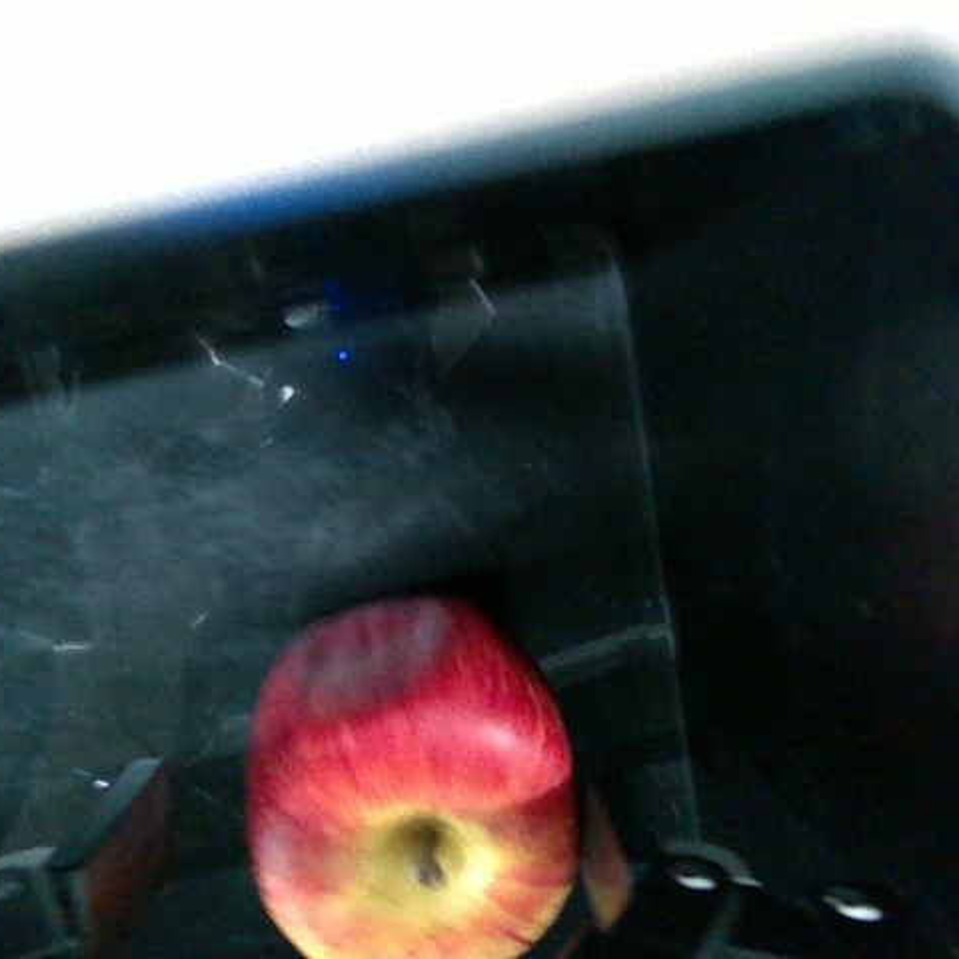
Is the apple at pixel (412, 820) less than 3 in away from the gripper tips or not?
yes
